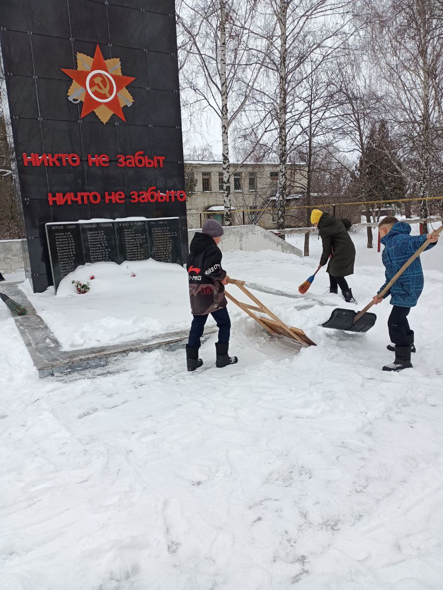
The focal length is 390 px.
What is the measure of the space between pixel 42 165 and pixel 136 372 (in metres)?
5.51

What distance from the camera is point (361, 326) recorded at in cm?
462

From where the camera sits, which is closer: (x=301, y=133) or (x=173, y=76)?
(x=173, y=76)

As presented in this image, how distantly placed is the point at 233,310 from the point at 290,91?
37.3ft

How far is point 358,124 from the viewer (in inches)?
698

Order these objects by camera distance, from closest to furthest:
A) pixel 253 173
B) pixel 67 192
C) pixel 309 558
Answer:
pixel 309 558, pixel 67 192, pixel 253 173

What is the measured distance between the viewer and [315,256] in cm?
1420

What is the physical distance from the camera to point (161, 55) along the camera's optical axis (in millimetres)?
8586

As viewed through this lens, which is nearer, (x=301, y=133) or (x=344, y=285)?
(x=344, y=285)

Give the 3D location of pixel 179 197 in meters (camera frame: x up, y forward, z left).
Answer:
(2.26, 9.12, 0.97)

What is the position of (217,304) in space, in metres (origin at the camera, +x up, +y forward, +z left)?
(-0.11, 4.28, 0.05)

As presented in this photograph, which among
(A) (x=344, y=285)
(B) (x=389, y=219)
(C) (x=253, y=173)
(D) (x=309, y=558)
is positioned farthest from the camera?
(C) (x=253, y=173)

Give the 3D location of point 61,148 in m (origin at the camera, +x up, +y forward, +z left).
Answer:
(2.95, 7.87, 3.22)

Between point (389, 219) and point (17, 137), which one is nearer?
point (389, 219)

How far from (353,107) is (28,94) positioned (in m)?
13.4

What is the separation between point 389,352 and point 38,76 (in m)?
7.96

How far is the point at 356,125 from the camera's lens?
59.2 ft

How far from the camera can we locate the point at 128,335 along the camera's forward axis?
5.04 m

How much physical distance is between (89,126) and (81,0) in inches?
94.0

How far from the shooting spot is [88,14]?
7.84 meters

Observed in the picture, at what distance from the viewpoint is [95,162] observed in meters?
8.18

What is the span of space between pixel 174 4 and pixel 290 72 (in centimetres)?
580

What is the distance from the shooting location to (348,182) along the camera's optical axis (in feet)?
75.1
